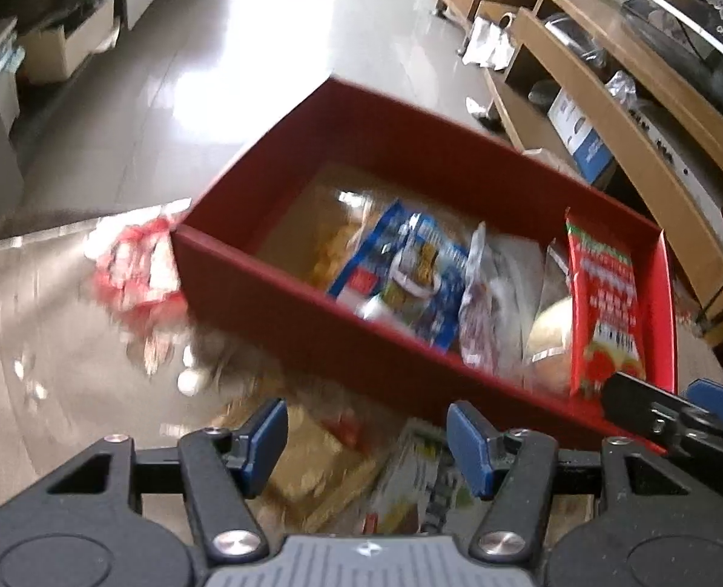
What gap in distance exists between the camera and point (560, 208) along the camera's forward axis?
30.6cm

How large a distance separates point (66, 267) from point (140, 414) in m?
0.115

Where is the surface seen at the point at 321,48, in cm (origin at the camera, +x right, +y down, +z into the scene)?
(-10.7, -65.4, 107.2)

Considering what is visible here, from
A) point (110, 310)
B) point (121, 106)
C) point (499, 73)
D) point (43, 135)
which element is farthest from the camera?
point (499, 73)

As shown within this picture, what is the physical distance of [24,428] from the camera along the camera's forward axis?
0.619 feet

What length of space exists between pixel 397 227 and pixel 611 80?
52.8cm

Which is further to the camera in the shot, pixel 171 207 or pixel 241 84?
pixel 241 84

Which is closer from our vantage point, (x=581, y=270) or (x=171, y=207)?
(x=581, y=270)

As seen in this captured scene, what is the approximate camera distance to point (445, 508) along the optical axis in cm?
20.3

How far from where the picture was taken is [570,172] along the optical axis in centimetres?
41.4

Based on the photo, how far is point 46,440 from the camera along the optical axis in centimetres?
18.9

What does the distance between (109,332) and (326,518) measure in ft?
0.522

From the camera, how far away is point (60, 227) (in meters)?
0.288

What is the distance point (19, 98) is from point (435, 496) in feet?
2.725

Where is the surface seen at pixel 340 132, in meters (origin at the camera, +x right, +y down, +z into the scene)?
(-0.016, -0.123, 0.329)

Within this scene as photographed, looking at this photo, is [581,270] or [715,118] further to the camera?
[715,118]

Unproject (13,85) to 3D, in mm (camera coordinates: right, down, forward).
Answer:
(-535, -323, 480)

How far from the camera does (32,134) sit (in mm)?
504

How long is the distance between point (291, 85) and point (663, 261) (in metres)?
0.881

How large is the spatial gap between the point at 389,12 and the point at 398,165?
135.7cm

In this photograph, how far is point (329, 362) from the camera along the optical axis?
230 millimetres

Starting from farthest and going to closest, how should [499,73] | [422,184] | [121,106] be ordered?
[499,73]
[121,106]
[422,184]

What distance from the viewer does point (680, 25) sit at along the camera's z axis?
0.624 meters
